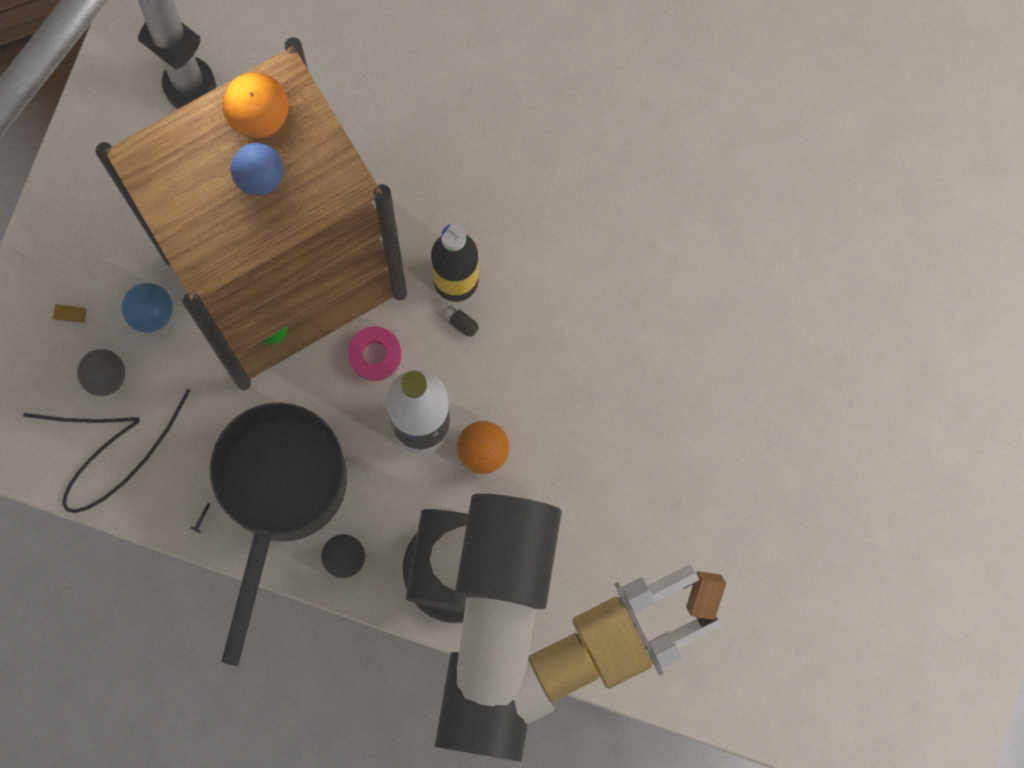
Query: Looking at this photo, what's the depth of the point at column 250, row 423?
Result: 2.60 m
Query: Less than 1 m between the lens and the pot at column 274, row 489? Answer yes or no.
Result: no
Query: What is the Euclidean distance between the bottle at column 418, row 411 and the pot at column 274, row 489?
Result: 0.30 m
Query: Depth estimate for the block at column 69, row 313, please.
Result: 2.64 m
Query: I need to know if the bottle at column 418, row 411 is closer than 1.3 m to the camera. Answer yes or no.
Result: no
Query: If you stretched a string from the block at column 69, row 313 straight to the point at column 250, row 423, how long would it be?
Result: 0.29 m
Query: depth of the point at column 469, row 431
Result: 2.57 m
